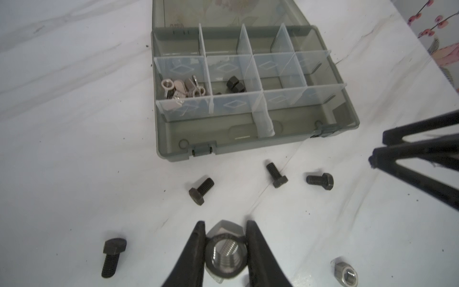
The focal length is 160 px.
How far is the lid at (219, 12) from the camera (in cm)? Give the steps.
True size ≈ 30.2 cm
Edges: (152, 14), (300, 10)
Apparent size = √((300 - 152)² + (14 - 10)²) = 148 px
Distance = focal length × true size / apparent size = 160 × 30.2 / 148 = 32.6 cm
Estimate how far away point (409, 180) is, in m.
0.126
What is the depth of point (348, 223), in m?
0.246
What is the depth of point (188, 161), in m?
0.244
